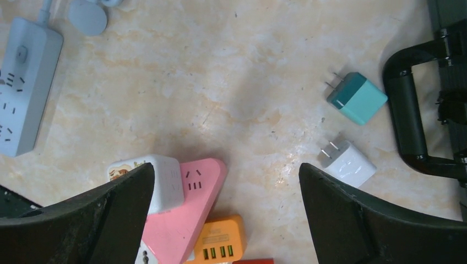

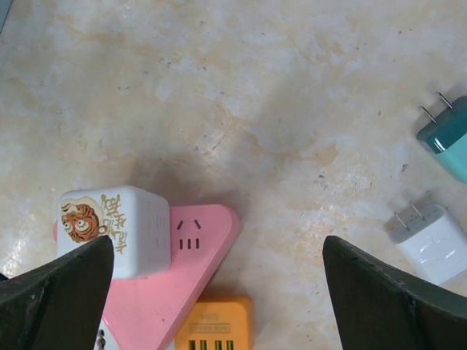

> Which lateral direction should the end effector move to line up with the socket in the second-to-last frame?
Left
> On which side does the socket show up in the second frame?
Left
